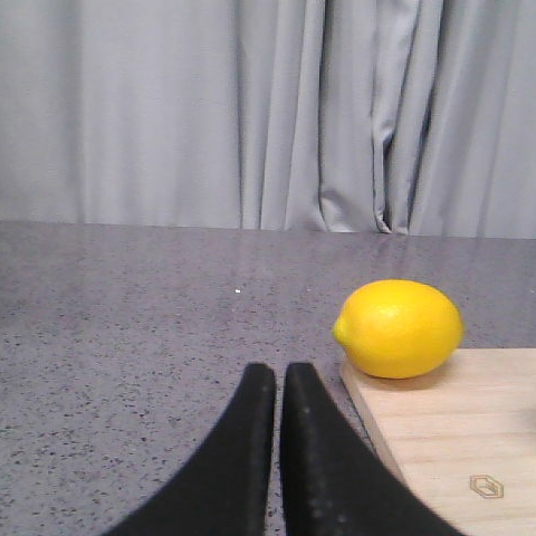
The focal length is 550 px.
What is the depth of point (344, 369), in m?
0.390
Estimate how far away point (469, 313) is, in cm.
53.6
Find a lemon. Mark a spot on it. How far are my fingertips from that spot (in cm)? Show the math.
Where the fingertips would meet: pixel (279, 401), depth ≈ 11.6 cm
Lemon: pixel (398, 328), depth ≈ 34.2 cm
Forward = object depth - fingertip depth = 34.2 - 11.6 = 22.6 cm
Right of the fingertips ≈ 7.3 cm
Down from the fingertips ≈ 1.9 cm
Straight-line distance = √(forward² + right² + down²) = √(22.6² + 7.3² + 1.9²) = 23.8 cm
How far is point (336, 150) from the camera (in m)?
0.712
